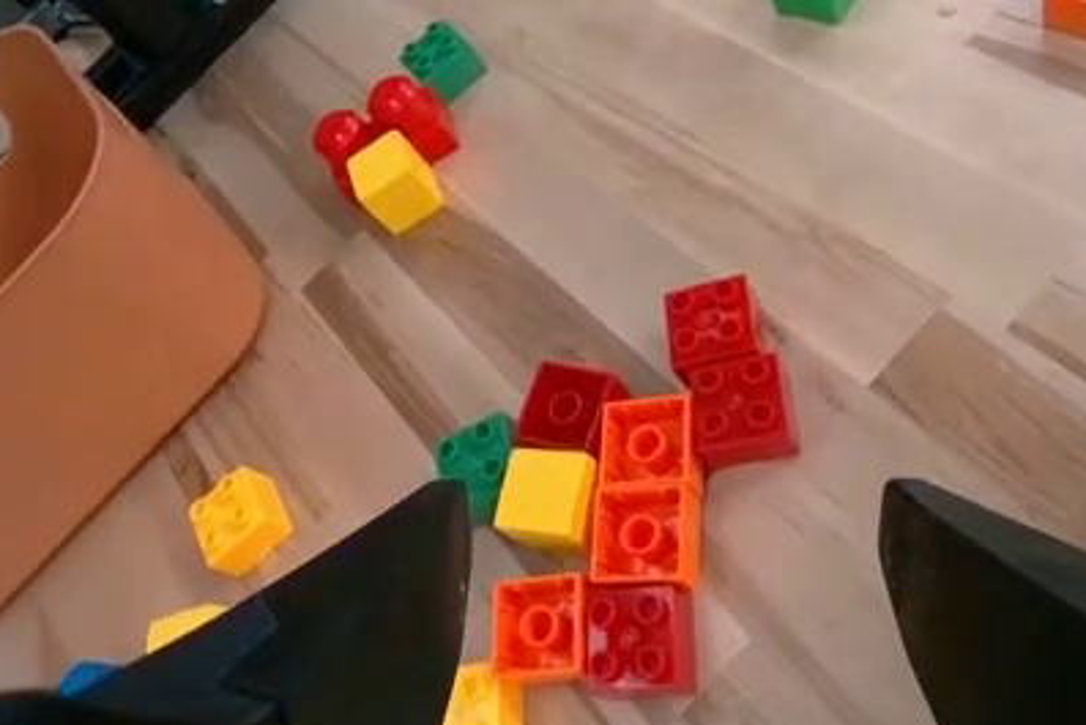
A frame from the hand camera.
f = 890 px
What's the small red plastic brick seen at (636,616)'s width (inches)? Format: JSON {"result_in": 1.3}
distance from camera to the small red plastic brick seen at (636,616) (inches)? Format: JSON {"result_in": 11.1}
